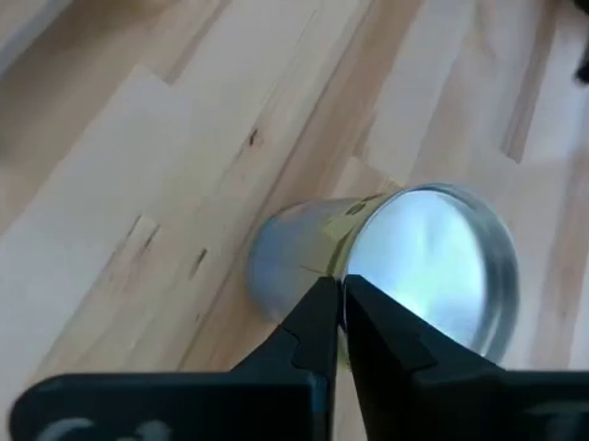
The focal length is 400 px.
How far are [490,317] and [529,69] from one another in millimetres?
293

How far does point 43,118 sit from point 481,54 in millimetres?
319

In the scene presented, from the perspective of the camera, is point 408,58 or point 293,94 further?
point 408,58

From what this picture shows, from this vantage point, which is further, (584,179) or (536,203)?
(584,179)

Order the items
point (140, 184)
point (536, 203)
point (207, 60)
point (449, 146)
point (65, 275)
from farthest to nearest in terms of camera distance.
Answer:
point (536, 203) → point (449, 146) → point (207, 60) → point (140, 184) → point (65, 275)

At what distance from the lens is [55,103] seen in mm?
200

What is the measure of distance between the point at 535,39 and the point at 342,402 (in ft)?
1.174

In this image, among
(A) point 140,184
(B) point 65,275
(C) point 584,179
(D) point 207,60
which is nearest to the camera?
(B) point 65,275

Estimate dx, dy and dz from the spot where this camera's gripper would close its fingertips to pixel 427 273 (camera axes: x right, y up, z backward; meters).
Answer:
(0.035, 0.001, -0.033)

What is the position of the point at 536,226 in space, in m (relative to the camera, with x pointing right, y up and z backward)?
(0.190, -0.004, -0.306)

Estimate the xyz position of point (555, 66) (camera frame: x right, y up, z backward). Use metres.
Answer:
(0.241, 0.142, -0.360)

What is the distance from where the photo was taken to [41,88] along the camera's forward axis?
199 mm

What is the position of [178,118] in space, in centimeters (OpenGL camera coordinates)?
(-6.4, 5.7, -22.1)

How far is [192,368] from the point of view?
0.644ft

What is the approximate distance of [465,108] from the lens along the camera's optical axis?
0.306 m

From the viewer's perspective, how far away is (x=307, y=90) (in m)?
0.256

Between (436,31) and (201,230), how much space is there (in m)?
0.245

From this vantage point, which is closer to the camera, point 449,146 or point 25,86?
point 25,86

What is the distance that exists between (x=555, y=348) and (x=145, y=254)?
0.292m

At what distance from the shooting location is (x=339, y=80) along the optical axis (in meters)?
0.267

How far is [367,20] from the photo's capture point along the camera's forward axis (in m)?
0.288

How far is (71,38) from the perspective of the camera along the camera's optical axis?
0.688ft

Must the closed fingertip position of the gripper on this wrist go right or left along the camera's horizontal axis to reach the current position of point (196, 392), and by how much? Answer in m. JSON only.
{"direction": "left", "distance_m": 0.021}

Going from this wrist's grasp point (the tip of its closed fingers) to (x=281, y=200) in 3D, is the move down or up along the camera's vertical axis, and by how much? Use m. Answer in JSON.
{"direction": "up", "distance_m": 0.032}

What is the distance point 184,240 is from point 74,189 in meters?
0.058

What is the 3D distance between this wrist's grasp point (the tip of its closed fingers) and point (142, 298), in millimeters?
124

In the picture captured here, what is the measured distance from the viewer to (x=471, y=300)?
147 millimetres
